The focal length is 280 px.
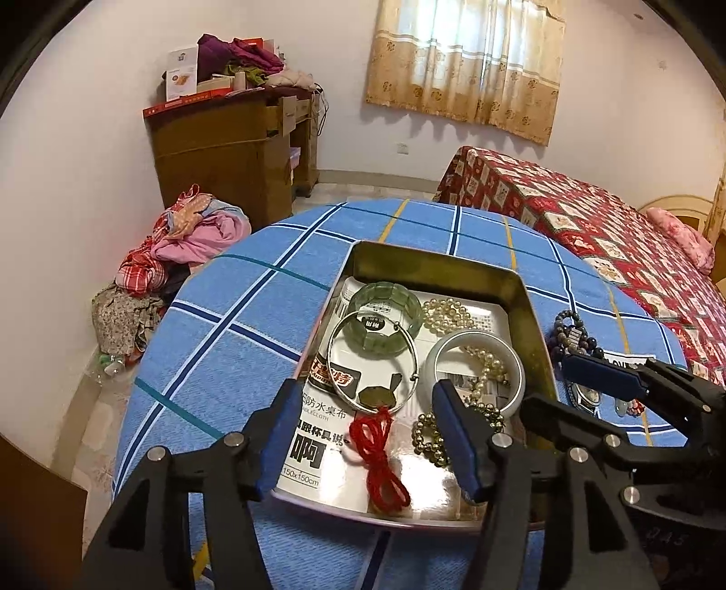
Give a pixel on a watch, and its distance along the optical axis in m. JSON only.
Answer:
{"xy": [587, 395], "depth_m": 0.167}

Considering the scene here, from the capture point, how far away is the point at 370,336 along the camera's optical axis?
192 mm

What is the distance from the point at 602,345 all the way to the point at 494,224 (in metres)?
0.231

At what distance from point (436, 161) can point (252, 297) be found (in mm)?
2183

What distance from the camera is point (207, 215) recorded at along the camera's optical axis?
92.8cm

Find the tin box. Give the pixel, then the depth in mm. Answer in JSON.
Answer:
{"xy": [435, 259], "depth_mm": 227}

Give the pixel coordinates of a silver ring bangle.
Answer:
(372, 363)

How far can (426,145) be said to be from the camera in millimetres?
1842

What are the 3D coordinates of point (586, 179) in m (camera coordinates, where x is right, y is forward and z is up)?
(2.006, 1.738, 1.221)

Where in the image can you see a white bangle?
(476,370)

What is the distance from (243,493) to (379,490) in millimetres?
94

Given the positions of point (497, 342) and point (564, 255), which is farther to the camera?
point (564, 255)

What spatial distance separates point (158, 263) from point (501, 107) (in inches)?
89.46

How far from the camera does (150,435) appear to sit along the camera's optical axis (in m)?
0.123

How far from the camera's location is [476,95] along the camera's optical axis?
1.435m

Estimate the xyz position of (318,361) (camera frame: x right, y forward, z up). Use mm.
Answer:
(-31, 178, -31)

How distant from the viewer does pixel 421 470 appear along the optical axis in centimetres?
13.9

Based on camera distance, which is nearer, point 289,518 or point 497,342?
point 289,518

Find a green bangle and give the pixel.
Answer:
[385, 309]

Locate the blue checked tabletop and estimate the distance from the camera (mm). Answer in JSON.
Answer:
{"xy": [236, 327], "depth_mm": 193}

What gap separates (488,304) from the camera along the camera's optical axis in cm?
24.0

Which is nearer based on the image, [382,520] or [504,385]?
[382,520]

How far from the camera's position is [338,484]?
12.9 cm
